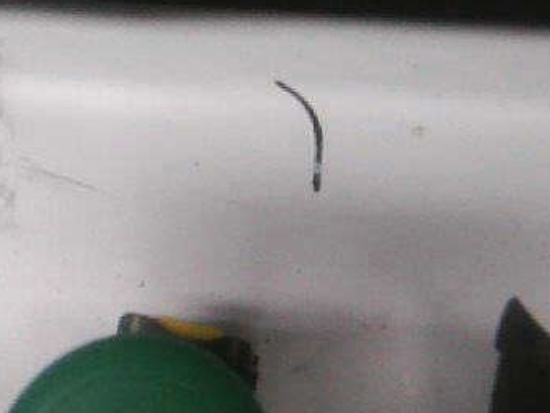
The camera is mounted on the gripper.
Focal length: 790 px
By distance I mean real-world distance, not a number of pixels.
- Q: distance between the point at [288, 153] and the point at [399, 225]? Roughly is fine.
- 0.03 metres.
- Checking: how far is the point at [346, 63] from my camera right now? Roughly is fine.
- 0.19 metres.
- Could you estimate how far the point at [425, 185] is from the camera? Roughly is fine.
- 0.19 metres.
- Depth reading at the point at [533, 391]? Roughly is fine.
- 0.10 metres.
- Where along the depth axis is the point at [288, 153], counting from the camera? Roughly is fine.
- 0.19 metres.
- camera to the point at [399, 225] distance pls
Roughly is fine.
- 0.19 metres.
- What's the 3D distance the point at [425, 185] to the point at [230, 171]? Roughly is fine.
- 0.05 metres.
